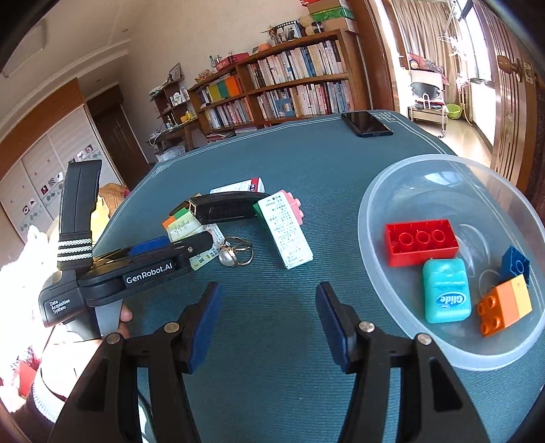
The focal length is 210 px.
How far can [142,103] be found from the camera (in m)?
2.738

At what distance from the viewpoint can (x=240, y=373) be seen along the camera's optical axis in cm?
13.0

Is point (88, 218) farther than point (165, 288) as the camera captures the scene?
No

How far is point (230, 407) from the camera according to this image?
11.1cm

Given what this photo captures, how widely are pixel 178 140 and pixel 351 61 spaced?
2.629 m

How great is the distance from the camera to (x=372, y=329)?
0.236 feet

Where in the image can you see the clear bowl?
(404, 295)

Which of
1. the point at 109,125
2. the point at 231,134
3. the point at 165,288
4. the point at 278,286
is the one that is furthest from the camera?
the point at 109,125

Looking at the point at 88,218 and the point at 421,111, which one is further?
the point at 421,111

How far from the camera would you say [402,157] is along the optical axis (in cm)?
25.6

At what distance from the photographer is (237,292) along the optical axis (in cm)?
18.4

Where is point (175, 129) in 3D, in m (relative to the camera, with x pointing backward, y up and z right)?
(-1.859, 1.095, -0.984)

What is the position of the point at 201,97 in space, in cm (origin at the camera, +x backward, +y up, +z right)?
(-168.2, 134.1, -66.7)

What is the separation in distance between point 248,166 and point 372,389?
37.7cm

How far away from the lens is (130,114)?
3.418 meters

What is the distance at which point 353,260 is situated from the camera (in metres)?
0.171

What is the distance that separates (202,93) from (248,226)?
6.658 ft

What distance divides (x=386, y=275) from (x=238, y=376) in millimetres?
136
